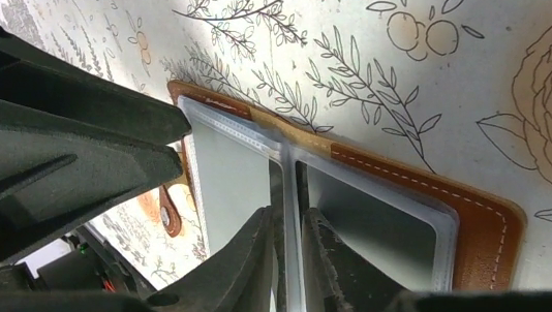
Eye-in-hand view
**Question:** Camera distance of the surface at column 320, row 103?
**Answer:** 5.5 inches

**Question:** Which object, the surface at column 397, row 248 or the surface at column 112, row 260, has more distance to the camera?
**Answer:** the surface at column 112, row 260

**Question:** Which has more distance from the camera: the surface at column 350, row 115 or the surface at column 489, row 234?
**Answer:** the surface at column 350, row 115

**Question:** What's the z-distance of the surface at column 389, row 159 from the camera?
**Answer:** 5.0 inches

